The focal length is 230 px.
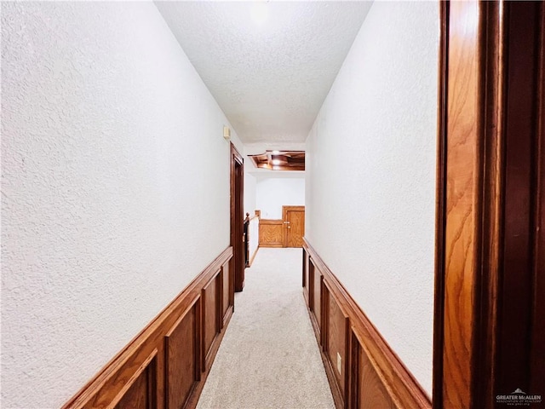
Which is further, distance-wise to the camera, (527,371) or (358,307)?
(358,307)

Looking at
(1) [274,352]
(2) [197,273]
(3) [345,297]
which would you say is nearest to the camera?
(3) [345,297]

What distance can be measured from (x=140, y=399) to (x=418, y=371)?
1.04 meters

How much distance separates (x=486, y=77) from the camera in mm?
479

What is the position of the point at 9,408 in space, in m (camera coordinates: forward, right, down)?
(0.48, -0.55, 0.43)

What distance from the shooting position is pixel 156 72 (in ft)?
3.48

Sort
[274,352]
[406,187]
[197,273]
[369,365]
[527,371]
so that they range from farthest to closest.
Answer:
1. [274,352]
2. [197,273]
3. [369,365]
4. [406,187]
5. [527,371]

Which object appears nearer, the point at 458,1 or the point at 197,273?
the point at 458,1

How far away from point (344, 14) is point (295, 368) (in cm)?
240

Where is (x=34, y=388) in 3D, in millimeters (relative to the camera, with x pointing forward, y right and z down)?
(529, -544, 420)

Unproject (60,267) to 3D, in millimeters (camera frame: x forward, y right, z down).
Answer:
(597, -546, 161)

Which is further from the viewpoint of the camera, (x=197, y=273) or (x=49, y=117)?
(x=197, y=273)

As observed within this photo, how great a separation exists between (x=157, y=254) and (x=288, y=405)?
1389 millimetres

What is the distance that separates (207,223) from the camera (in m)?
1.88

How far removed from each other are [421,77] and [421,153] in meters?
0.23

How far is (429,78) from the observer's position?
0.65 metres

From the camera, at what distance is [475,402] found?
504mm

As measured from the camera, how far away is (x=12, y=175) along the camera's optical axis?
488 mm

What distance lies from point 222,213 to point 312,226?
1.05 metres

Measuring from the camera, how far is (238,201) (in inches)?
135

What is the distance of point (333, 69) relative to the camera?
1.55 metres

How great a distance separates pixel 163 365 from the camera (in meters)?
1.12

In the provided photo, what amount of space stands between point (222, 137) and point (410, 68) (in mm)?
1865
